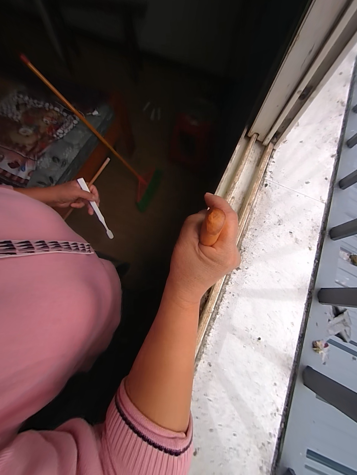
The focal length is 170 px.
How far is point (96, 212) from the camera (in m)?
0.473
